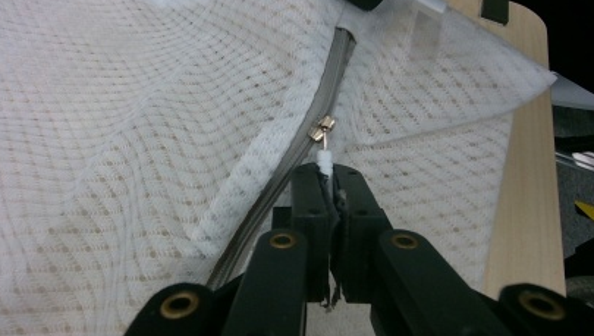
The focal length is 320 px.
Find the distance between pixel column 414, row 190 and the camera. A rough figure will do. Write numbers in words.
one hundred sixty millimetres
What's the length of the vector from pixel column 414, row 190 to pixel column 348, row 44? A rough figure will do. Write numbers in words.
eighty-one millimetres
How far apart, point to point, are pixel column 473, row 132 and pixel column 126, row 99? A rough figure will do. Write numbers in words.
one hundred ninety millimetres
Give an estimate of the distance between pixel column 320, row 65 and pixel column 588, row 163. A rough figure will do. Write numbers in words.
one thousand two hundred fifty-four millimetres
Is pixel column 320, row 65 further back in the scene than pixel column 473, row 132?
no
